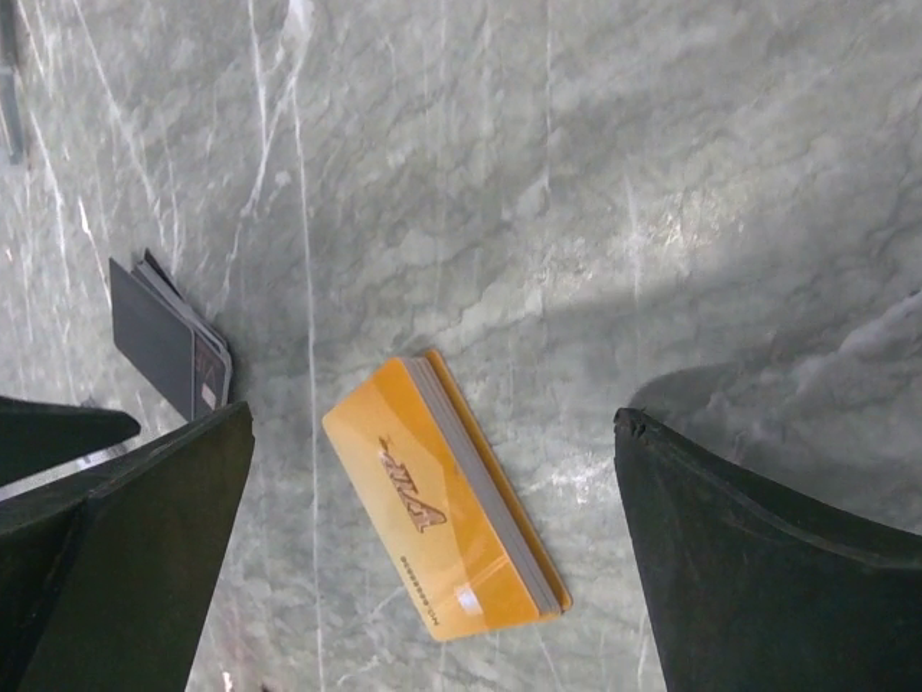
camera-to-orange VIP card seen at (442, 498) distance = 19.0 centimeters
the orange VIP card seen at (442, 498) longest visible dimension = 8.6 centimeters
